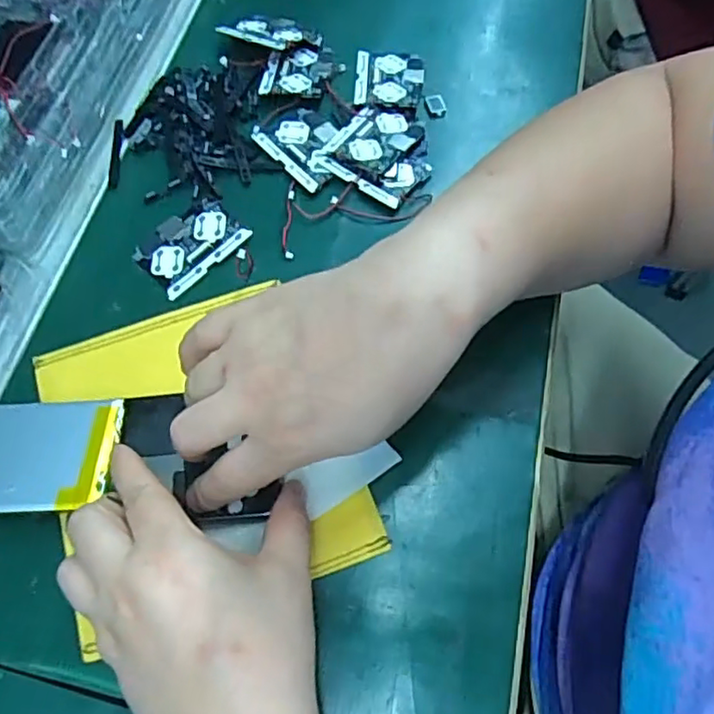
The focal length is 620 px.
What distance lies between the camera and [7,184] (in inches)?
13.97

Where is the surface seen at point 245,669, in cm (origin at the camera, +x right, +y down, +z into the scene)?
(-4.1, 11.4, 21.9)

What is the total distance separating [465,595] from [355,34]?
40.1 cm

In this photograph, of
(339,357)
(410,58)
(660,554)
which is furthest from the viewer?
(410,58)

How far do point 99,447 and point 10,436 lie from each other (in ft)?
0.17

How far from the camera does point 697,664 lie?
0.24 m

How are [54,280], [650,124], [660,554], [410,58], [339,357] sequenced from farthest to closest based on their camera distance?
[410,58]
[54,280]
[650,124]
[660,554]
[339,357]

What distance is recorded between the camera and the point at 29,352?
0.36m

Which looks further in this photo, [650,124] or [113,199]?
[113,199]

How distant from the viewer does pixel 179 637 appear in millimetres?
221

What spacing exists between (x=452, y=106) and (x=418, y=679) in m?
0.36

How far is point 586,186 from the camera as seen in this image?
291mm

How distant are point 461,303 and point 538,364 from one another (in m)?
0.12

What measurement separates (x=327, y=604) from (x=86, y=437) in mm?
146

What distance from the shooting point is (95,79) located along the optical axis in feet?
1.37

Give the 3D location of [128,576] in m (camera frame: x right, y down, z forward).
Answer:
(-0.089, 0.085, 0.233)

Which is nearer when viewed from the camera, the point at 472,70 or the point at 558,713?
the point at 558,713

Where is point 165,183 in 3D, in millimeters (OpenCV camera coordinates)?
(-127, -115, 411)

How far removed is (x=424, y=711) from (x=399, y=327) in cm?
17.4

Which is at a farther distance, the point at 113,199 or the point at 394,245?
the point at 113,199

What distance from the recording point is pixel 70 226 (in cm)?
39.8

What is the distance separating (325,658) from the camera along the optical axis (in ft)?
0.93

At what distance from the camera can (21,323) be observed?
0.36 metres
